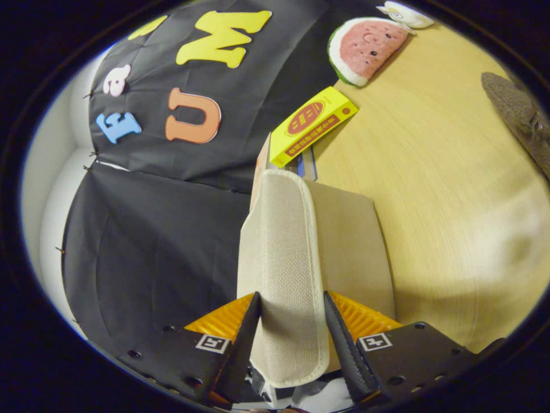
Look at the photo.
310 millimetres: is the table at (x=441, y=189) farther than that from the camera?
no
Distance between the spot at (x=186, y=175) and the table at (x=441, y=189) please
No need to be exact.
1149 millimetres
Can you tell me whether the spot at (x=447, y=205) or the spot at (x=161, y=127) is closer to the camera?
the spot at (x=447, y=205)
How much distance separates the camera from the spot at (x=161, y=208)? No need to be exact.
930 millimetres
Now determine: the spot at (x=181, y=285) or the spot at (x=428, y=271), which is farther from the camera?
the spot at (x=181, y=285)
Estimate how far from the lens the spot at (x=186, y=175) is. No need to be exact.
1013 millimetres
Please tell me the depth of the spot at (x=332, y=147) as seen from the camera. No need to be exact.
426 millimetres
